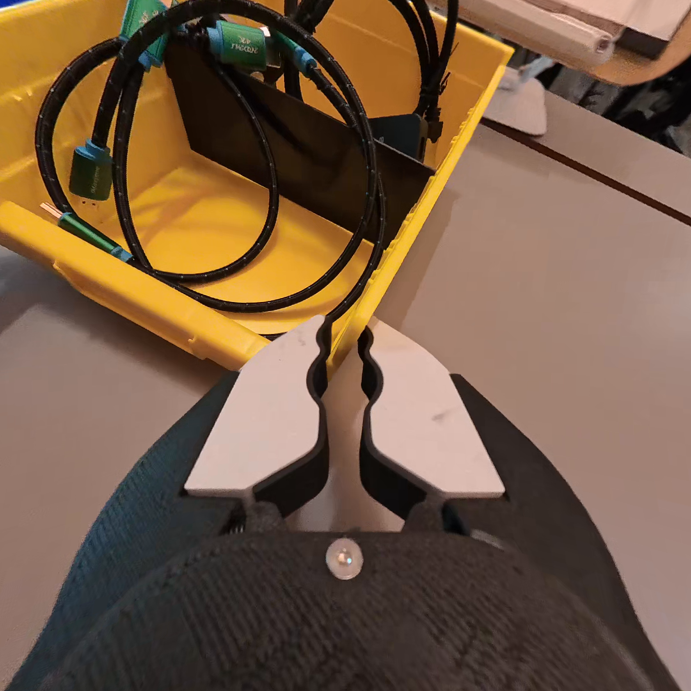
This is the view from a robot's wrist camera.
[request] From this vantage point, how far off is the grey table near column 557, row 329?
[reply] Approximately 0.255 m.
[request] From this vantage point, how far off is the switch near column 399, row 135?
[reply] Approximately 0.222 m.
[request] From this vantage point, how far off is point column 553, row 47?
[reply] Approximately 0.284 m.
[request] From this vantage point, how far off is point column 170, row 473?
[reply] Approximately 0.067 m.
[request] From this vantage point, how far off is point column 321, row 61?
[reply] Approximately 0.157 m.
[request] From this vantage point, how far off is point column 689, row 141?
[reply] Approximately 2.225 m.
